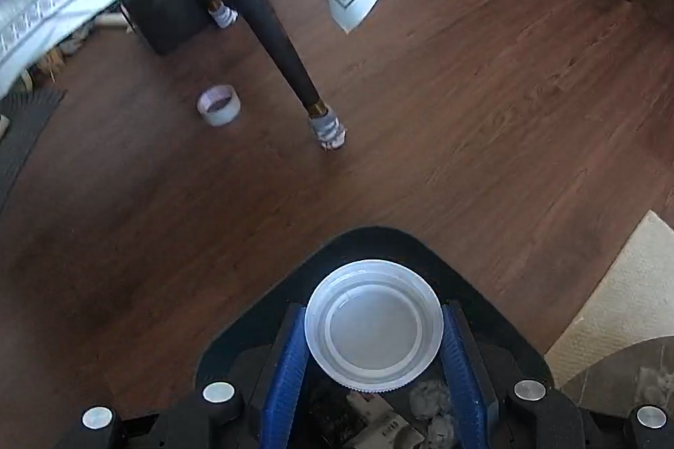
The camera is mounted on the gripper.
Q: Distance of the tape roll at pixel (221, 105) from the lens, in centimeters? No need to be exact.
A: The depth is 79 cm.
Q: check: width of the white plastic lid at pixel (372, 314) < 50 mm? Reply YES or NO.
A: YES
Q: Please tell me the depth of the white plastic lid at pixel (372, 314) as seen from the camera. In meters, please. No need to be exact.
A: The white plastic lid at pixel (372, 314) sits about 0.12 m away.
